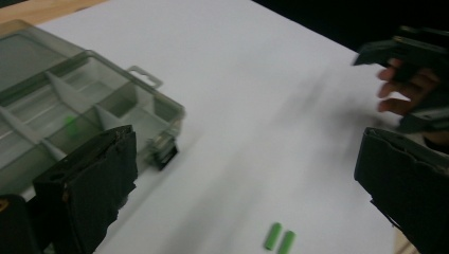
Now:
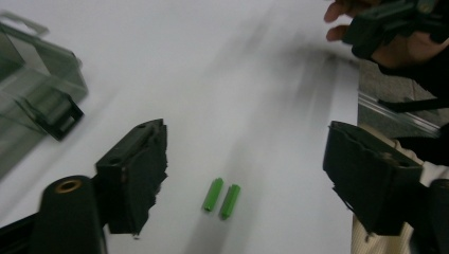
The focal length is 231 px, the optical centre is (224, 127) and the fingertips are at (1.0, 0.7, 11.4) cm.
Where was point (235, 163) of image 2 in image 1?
[291, 211]
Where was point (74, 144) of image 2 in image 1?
[169, 175]
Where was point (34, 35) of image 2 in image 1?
[154, 87]
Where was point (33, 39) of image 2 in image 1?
[153, 90]
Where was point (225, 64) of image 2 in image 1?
[285, 119]
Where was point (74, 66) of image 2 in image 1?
[180, 115]
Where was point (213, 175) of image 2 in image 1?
[272, 218]
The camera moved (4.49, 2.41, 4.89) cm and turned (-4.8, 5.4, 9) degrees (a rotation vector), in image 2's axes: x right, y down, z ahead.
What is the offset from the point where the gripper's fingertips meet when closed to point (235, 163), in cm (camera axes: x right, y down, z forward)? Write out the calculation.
Same point in image 1: (291, 211)
Lens distortion: small
With the camera's turn undone = (291, 211) rotated by (4.8, -5.4, -9) degrees = (277, 179)
Shift in x = 277 - 235 = 42 px
Pixels from centre = 277 - 224 = 53 px
Depth = (focal length * move right - pixels from centre * move ahead) / shift = (231 * 4.49 - 53 * 4.89) / 42 = (1037.19 - 259.17) / 42 = 778.02 / 42 = 18.5 cm
Right of the camera = (x - centre x) * depth / focal length = (235 - 224) * 18.5 / 231 = 0.9 cm
Down from the camera = (y - centre y) * depth / focal length = (163 - 127) * 18.5 / 231 = 2.9 cm
From the fingertips = (right, down, depth) - fingertips = (0.9, 2.9, 18.5) - (1.0, 0.7, 11.4) = (-0.1, 2.2, 7.1) cm
Between the fingers? no
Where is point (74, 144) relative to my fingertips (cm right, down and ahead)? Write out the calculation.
Same point in image 1: (169, 175)
Lens distortion: small
With the camera's turn undone = (169, 175) rotated by (4.8, -5.4, -9) degrees = (153, 166)
Shift in x = 153 - 74 = 79 px
Pixels from centre = 153 - 224 = -71 px
Depth = (focal length * move right - pixels from centre * move ahead) / shift = (231 * 4.49 - (-71) * 4.89) / 79 = (1037.19 - (-347.19)) / 79 = 1384.38 / 79 = 17.5 cm
Right of the camera: about -11.5 cm
Down from the camera: about 1.3 cm
From the fingertips = (right, down, depth) - fingertips = (-11.5, 1.3, 17.5) - (1.0, 0.7, 11.4) = (-12.5, 0.6, 6.1) cm
Between the fingers? no
